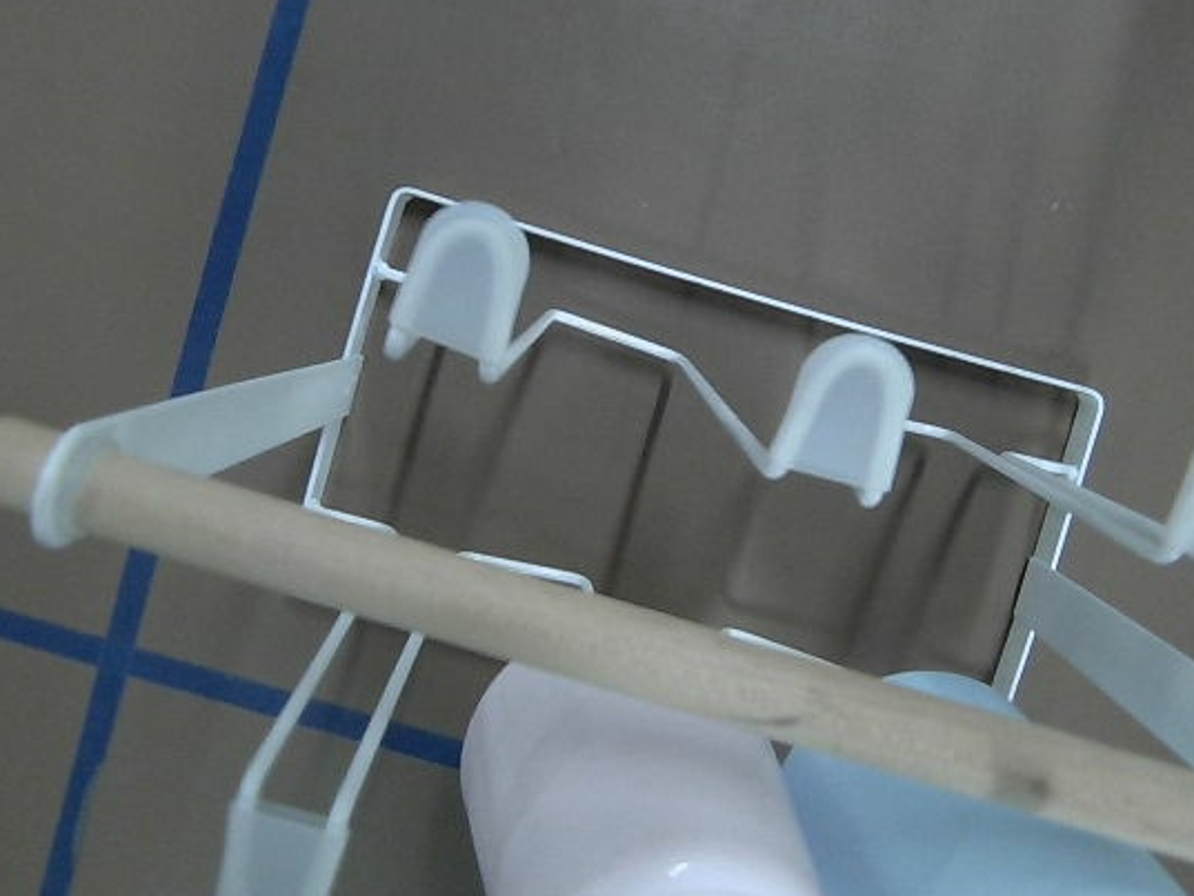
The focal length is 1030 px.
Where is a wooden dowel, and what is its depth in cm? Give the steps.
Location: (256, 539)
Opposite edges: (696, 713), (720, 634)
Size in pixels = sqrt((720 - 696)^2 + (713 - 634)^2) = 83 px
True size: about 1.2 cm
Depth = focal length * true size / size in pixels = 1030 * 1.2 / 83 = 14.9 cm
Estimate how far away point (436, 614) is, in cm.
15.8
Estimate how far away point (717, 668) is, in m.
0.157
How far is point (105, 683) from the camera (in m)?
0.338
